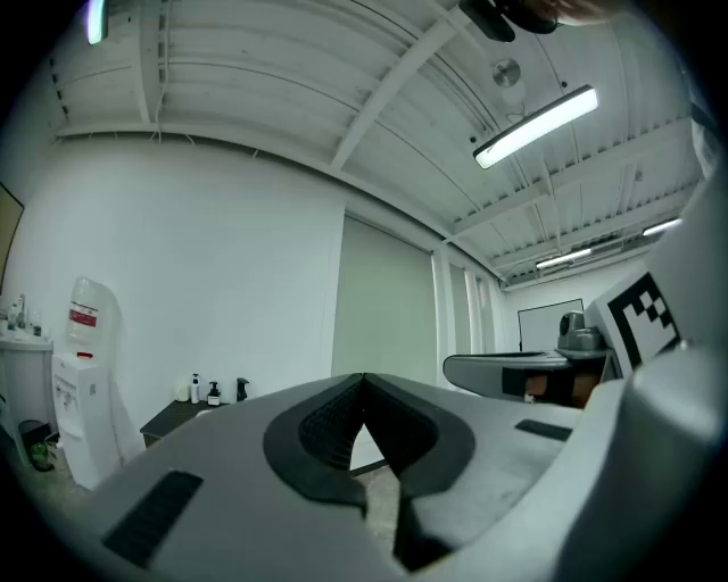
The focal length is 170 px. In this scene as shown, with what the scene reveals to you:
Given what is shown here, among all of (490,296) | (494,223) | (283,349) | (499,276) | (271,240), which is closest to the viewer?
(283,349)

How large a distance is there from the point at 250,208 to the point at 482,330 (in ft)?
13.24

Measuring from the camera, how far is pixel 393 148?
1.30 metres

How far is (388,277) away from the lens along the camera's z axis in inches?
72.45

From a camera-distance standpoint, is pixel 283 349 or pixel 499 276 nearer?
pixel 283 349

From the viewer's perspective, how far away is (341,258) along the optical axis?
5.120 ft

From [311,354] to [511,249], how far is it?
388.2 cm

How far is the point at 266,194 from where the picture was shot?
3.729 ft

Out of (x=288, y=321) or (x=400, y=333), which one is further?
(x=400, y=333)

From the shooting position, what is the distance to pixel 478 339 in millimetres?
2482

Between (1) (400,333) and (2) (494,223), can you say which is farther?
(2) (494,223)

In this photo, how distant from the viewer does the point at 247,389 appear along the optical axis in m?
0.83

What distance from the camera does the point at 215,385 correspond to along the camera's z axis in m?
0.71

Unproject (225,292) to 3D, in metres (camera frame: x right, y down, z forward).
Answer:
(-0.842, 0.013, 0.880)

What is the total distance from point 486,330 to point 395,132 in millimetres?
3574

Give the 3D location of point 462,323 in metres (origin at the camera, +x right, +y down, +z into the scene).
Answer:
(1.569, 0.527, 2.504)

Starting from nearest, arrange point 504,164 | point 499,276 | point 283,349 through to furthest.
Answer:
point 283,349 < point 504,164 < point 499,276

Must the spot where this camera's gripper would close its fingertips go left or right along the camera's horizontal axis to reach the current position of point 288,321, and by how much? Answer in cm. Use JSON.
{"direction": "left", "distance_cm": 50.4}

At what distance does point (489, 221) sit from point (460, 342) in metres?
1.79

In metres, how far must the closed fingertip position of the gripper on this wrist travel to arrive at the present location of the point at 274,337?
1.08

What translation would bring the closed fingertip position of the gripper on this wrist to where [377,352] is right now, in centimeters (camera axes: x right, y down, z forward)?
(11.1, 53.0, 143.2)

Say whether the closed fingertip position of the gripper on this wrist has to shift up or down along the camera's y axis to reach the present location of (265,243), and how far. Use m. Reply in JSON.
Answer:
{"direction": "up", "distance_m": 0.379}

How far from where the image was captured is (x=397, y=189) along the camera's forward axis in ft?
5.73

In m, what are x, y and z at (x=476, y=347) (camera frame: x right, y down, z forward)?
(1.838, 0.935, 2.459)

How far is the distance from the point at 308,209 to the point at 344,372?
4.516 ft

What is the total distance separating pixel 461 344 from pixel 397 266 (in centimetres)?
160.6

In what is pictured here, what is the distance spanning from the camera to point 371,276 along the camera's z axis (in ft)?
5.61
